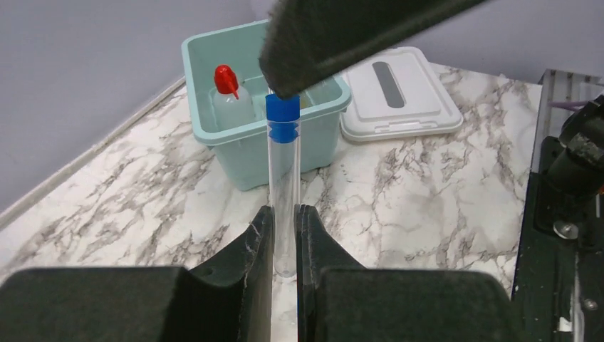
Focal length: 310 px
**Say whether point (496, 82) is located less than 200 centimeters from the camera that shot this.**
yes

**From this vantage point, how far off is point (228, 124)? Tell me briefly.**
The scene depth at point (228, 124) is 50.8 centimeters.

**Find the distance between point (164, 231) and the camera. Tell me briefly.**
From the lens, point (164, 231) is about 46.5 centimeters away.

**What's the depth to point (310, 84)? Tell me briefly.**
Point (310, 84) is at a depth of 8.0 centimeters.

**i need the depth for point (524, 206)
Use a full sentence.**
From the viewpoint of this photo, point (524, 206) is 44.9 centimeters away.

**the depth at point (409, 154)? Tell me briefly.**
The depth of point (409, 154) is 53.0 centimeters.

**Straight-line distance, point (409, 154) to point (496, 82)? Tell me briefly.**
The distance separating point (409, 154) and point (496, 82) is roughly 29.1 centimeters.

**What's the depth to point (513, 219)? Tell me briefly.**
Measured from the camera, point (513, 219) is 43.8 centimeters away.

